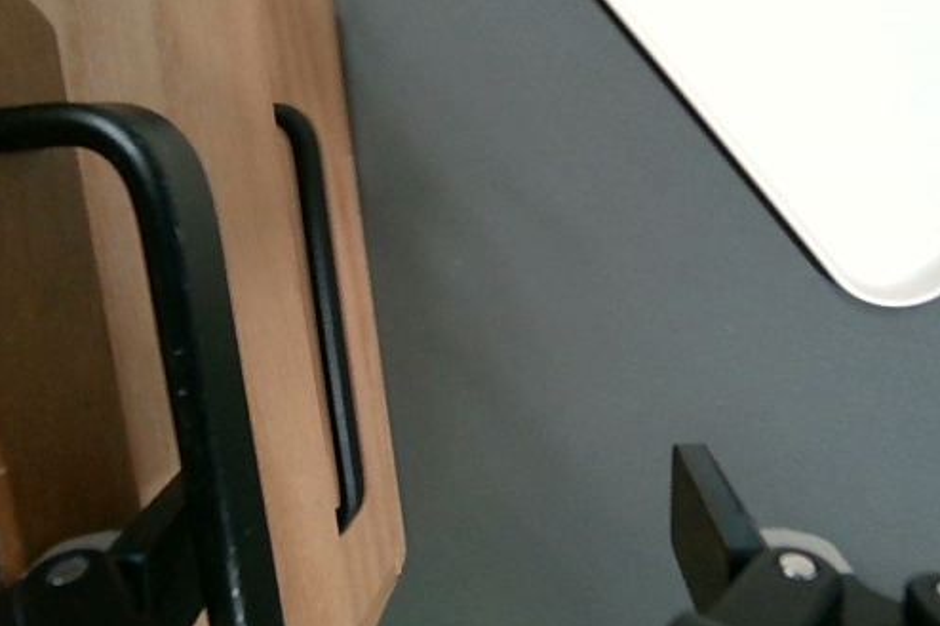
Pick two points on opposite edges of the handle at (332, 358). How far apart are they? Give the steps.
Real size ≈ 15.5 cm
Opposite edges: (293, 108), (356, 512)
Size in pixels = √((356 - 293)² + (512 - 108)²) = 409 px
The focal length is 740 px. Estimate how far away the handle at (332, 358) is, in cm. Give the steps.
Distance = focal length · real size / size in pixels = 740 · 15.5 / 409 = 28.0 cm
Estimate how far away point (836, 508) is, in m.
0.384
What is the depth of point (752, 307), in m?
0.375
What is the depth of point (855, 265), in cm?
36.2
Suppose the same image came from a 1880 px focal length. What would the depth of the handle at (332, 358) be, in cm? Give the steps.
Distance = focal length · real size / size in pixels = 1880 · 15.5 / 409 = 71.2 cm
